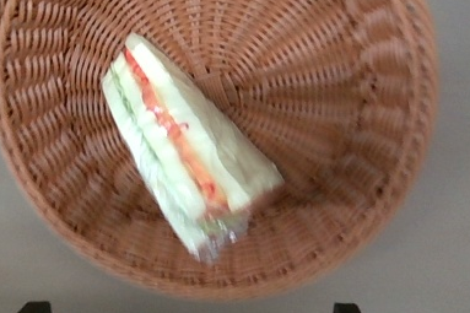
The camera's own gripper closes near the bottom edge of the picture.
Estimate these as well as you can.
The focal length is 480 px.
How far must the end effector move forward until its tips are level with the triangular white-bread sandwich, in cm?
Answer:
11.7cm
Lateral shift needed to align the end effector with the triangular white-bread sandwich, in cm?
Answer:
Left by 1.1cm
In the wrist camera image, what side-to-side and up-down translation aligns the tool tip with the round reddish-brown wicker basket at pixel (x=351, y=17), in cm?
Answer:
Right by 9.4cm; up by 11.9cm
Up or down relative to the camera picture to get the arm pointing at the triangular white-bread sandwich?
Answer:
Up
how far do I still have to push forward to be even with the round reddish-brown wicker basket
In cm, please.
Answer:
17.8cm
